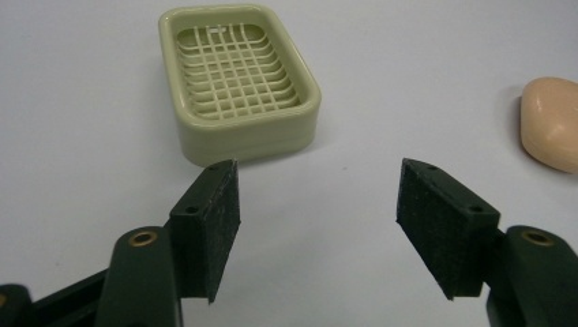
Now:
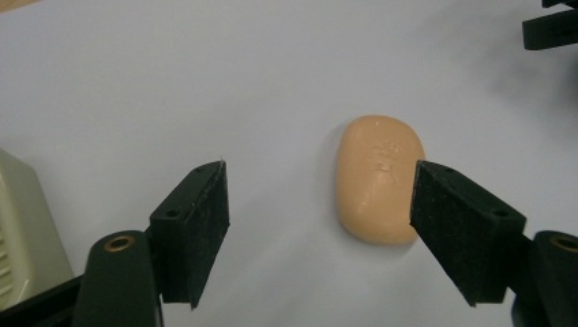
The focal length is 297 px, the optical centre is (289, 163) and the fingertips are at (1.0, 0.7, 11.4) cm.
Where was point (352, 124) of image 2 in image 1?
[530, 85]
